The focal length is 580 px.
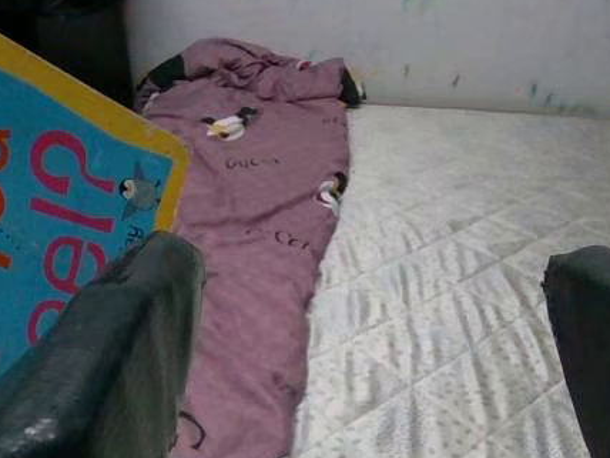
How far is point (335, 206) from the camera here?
36.62 inches

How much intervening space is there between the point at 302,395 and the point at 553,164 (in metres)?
0.78

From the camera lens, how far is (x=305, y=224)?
0.86 meters

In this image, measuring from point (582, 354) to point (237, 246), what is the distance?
28.31 inches

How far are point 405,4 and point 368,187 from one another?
0.54 metres

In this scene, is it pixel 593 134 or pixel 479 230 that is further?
pixel 593 134

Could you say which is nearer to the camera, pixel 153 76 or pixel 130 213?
pixel 130 213

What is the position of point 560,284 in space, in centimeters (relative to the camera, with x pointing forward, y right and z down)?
(9.4, 4.3, 0.9)

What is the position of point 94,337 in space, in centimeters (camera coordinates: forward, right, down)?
(6.6, -2.3, 1.2)

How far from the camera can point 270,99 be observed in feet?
4.22

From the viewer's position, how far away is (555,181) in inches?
41.22

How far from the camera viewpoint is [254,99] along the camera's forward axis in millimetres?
1266

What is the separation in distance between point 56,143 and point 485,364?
21.07 inches

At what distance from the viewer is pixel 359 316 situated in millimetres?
711

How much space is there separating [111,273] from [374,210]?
2.877ft

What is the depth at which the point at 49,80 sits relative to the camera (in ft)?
0.76

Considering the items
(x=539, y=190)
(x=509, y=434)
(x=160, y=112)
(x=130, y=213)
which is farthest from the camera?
(x=160, y=112)

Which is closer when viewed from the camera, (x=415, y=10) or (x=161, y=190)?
(x=161, y=190)

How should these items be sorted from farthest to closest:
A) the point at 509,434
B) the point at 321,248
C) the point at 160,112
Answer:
1. the point at 160,112
2. the point at 321,248
3. the point at 509,434

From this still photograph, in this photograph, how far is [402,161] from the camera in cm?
111.2

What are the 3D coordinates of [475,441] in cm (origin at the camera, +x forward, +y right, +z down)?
(54.8, 16.6, 20.6)

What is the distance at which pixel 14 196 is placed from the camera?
0.734ft

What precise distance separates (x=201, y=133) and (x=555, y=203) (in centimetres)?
65.9
